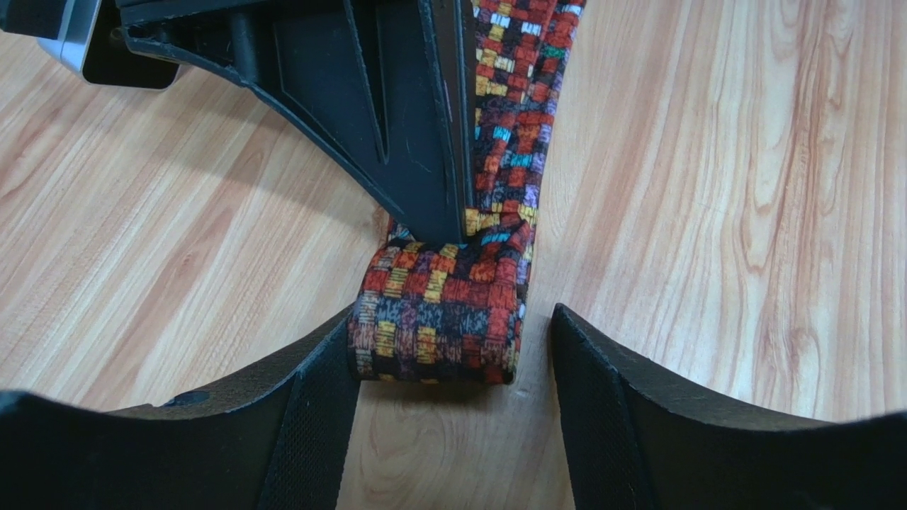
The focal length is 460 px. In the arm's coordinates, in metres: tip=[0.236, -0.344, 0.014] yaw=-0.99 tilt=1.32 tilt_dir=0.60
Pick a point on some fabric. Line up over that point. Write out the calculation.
Fabric: at (439, 309)
Going straight down, the gripper lands at: (457, 318)
Offset right in the picture ≈ -0.002 m
Offset up in the picture ≈ -0.007 m
Picture right, in the arm's axes = (cos(yaw), sin(yaw)) = (cos(-0.99), sin(-0.99)) = (0.549, -0.836)
Picture up, in the arm's axes = (-sin(yaw), cos(yaw)) = (0.836, 0.549)
Move = offset right × picture right + offset up × picture up = -0.002 × (0.549, -0.836) + (-0.007) × (0.836, 0.549) = (-0.007, -0.002) m
Goal = tip + move = (0.236, -0.344) + (-0.007, -0.002) = (0.229, -0.346) m
Distance to move = √((-0.007)² + (-0.002)²) = 0.007 m
Lined up to begin with (within 0.02 m)? 0.007 < 0.02, so yes
